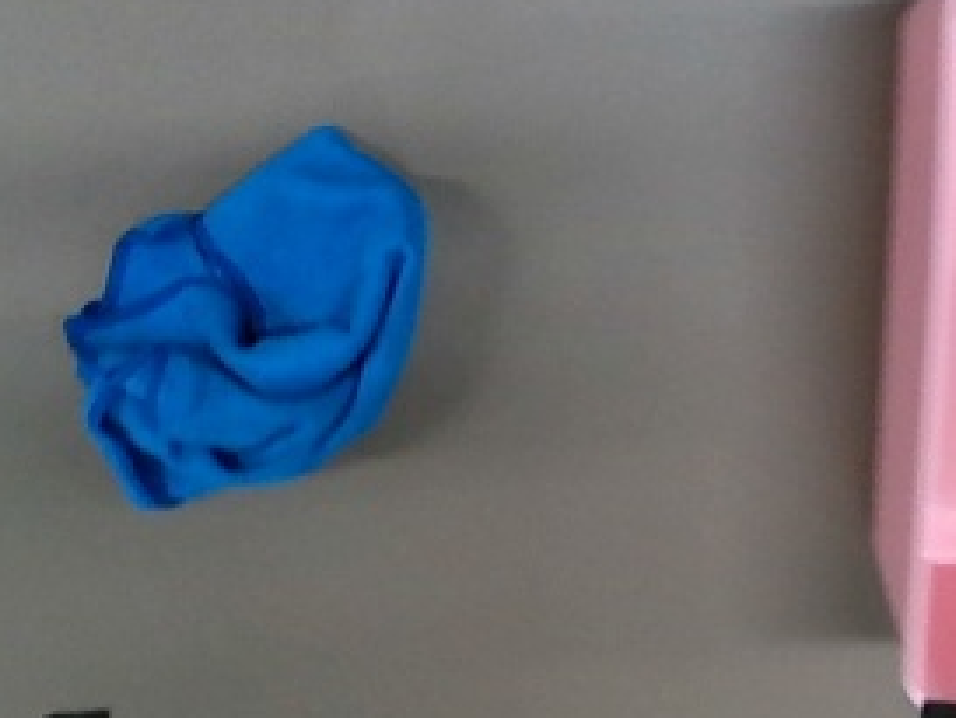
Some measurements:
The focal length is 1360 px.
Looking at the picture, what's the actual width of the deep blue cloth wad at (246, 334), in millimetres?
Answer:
Around 97 millimetres across.
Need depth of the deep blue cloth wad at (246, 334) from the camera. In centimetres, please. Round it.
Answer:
The deep blue cloth wad at (246, 334) sits about 48 centimetres away.
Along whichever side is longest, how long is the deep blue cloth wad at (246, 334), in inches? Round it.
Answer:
Roughly 5 inches.
